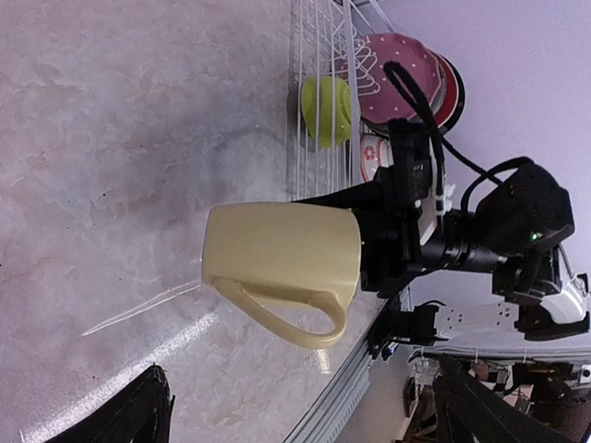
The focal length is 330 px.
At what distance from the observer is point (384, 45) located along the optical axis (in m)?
0.533

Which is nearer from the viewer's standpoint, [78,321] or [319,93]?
[78,321]

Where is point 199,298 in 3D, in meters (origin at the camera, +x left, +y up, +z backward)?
(0.096, -0.076, -0.311)

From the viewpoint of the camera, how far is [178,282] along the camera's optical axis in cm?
29.1

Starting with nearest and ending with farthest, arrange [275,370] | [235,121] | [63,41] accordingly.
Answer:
1. [63,41]
2. [235,121]
3. [275,370]

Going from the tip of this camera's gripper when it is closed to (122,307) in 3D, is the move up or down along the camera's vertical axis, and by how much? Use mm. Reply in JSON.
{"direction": "down", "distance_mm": 21}

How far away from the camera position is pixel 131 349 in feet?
0.796

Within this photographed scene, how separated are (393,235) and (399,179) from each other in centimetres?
4.8

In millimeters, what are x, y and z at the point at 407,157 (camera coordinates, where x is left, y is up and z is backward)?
(-68, 40, -191)

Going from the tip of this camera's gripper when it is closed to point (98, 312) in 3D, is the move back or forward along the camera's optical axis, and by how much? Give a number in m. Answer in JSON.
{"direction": "forward", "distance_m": 0.127}

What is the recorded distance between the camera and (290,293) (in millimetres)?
204

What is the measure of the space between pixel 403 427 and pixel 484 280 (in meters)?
0.560

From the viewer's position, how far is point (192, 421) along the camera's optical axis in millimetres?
283

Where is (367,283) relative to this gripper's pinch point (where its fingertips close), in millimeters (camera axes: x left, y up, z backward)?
(-54, 3, -150)

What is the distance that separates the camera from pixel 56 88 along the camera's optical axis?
19.3 cm

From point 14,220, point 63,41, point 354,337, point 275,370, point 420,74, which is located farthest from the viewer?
point 354,337

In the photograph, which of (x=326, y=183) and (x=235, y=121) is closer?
(x=235, y=121)

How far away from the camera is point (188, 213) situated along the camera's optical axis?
305mm

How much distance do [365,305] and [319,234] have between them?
1.575 ft

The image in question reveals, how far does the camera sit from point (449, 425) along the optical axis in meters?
0.078

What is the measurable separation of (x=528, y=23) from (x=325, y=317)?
0.769 metres

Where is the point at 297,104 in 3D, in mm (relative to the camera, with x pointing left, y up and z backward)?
(-2, 176, -469)

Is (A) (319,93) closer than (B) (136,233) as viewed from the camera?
No

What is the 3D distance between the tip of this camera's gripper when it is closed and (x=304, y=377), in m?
0.403

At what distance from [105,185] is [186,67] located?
6.04 inches

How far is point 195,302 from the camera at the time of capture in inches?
12.03

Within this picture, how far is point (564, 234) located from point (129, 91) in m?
0.403
